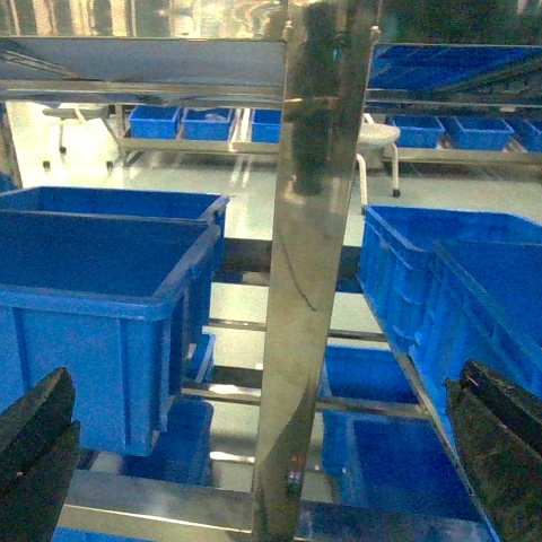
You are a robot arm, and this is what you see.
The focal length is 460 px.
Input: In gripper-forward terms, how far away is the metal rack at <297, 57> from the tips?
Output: Approximately 6.2 inches.
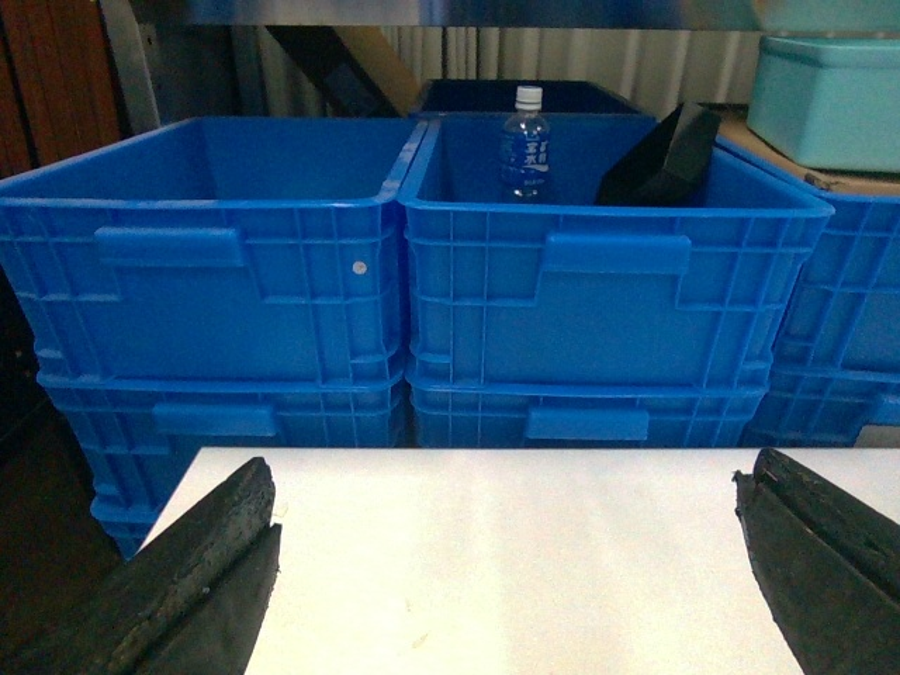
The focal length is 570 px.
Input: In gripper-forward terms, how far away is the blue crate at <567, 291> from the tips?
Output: Approximately 12.6 inches.
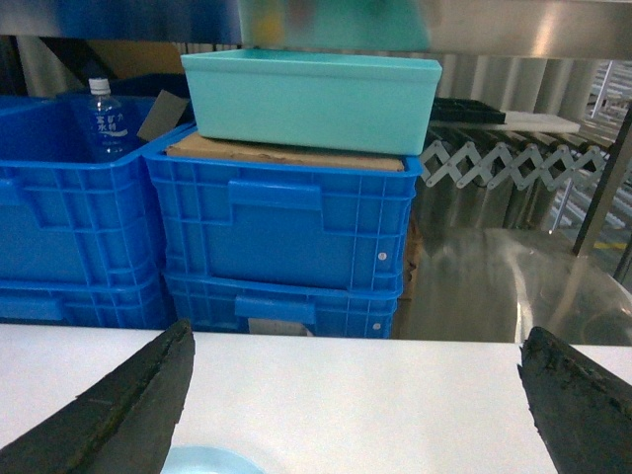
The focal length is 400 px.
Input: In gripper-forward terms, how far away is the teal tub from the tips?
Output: Approximately 16.8 inches.
